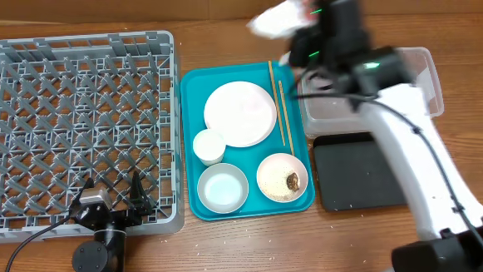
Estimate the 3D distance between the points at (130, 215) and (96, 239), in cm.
9.7
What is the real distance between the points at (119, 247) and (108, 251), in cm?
8.3
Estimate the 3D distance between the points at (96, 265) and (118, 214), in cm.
11.9
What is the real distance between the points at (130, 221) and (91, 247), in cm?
12.3
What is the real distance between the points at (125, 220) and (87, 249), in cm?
11.8
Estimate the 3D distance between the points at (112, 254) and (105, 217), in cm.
8.8
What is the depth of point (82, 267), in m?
0.589
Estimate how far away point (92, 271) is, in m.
0.586
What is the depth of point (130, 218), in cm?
70.1
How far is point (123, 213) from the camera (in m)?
0.689
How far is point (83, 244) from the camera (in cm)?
60.6
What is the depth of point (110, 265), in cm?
61.7
